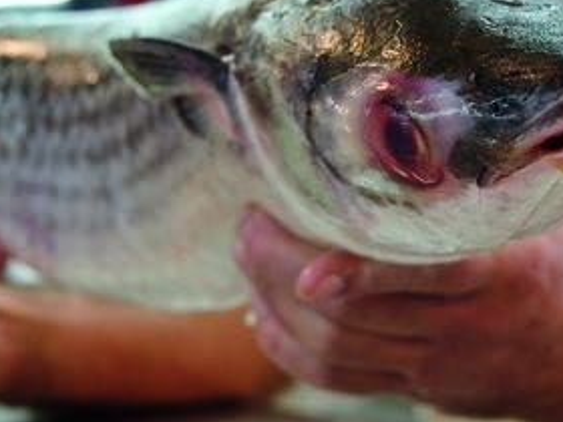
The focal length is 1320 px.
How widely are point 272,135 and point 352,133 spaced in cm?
10

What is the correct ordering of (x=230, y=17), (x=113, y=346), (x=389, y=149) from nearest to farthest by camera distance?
(x=389, y=149) < (x=230, y=17) < (x=113, y=346)

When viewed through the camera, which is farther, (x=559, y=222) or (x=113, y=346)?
(x=113, y=346)

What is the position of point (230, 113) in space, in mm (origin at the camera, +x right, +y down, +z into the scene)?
(-29, -55, 742)

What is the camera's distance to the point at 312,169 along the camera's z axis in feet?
2.11

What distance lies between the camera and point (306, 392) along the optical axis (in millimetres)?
1537

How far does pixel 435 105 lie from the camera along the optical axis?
0.54 metres

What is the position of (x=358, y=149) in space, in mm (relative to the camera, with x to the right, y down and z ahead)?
(34, -27, 586)

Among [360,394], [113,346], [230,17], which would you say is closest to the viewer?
[230,17]

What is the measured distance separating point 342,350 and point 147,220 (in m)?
0.17

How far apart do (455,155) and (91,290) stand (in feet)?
1.75

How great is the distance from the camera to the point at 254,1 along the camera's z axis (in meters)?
0.73

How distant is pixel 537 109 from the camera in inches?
20.0

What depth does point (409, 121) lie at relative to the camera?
0.55m

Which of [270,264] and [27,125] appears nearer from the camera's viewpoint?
[270,264]

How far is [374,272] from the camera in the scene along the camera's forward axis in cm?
73

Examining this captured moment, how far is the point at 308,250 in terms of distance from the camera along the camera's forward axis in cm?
75

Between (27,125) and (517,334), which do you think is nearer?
(517,334)

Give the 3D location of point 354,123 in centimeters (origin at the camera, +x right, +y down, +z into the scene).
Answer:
(3, -4, 58)

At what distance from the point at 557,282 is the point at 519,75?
13.8 inches

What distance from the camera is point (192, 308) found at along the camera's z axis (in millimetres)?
956

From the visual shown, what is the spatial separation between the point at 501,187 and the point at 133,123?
42cm

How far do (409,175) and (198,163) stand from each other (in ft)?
0.93
